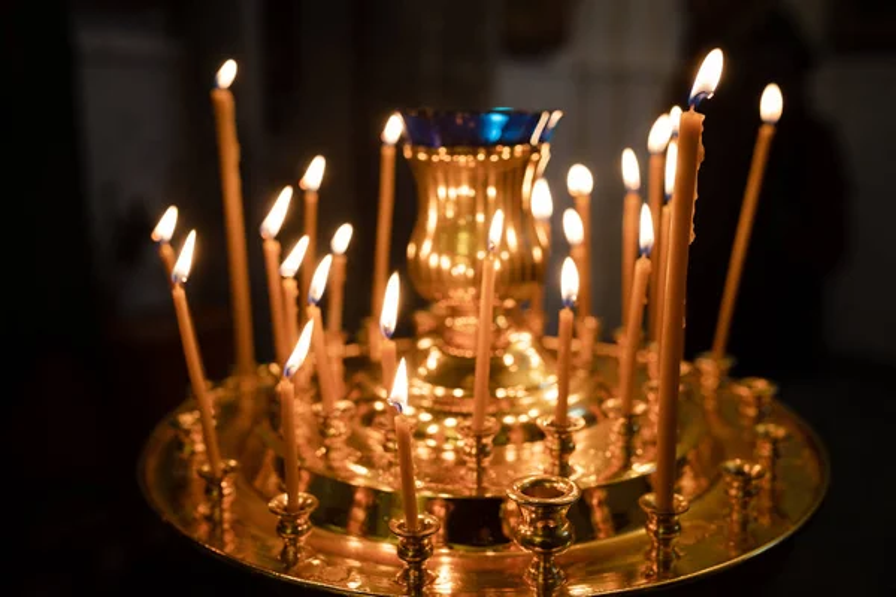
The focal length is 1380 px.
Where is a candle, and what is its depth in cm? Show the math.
Position in the image: (677, 278)
Edges: (659, 506), (708, 54)
Apparent span = √((708 - 659)² + (506 - 54)²) = 455 px
Actual span ≈ 19.6 cm
Depth = focal length · actual span / apparent span = 1380 · 19.6 / 455 = 59.4 cm
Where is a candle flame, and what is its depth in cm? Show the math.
Position in the image: (390, 305)
Edges: (386, 336), (394, 272)
Apparent span = √((394 - 386)² + (336 - 272)²) = 64 px
Actual span ≈ 3.1 cm
Depth = focal length · actual span / apparent span = 1380 · 3.1 / 64 = 66.8 cm
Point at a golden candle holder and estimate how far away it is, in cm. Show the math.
Position in the image: (544, 526)
Edges: (542, 475), (547, 591)
Apparent span = √((547 - 542)² + (591 - 475)²) = 116 px
Actual span ≈ 5.0 cm
Depth = focal length · actual span / apparent span = 1380 · 5.0 / 116 = 59.5 cm
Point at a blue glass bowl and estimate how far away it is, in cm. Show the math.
Position in the image: (474, 127)
Edges: (405, 129), (556, 127)
Apparent span = √((556 - 405)² + (129 - 127)²) = 151 px
Actual span ≈ 8.0 cm
Depth = focal length · actual span / apparent span = 1380 · 8.0 / 151 = 73.1 cm
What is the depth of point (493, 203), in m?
0.745
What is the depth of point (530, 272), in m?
0.752
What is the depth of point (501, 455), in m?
0.704
